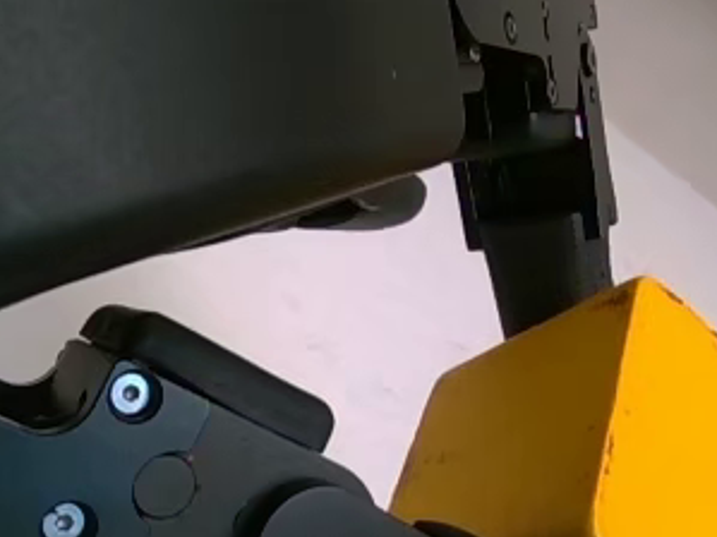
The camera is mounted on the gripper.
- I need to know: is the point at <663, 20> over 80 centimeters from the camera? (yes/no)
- no
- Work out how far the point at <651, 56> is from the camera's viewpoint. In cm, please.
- The point at <651, 56> sits about 57.5 centimeters away.
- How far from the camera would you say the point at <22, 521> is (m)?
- Roughly 0.077 meters from the viewpoint.
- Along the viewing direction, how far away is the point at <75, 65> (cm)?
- It's 5.7 centimeters away.
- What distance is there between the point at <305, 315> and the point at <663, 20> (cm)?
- 33.2 centimeters
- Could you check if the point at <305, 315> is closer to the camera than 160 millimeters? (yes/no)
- no
